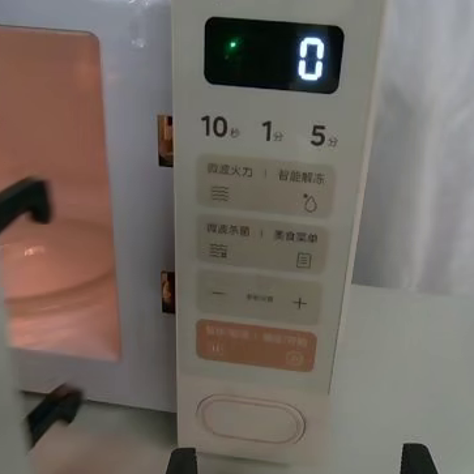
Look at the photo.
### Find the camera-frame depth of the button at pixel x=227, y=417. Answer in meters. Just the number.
0.27

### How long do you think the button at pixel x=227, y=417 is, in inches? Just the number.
2

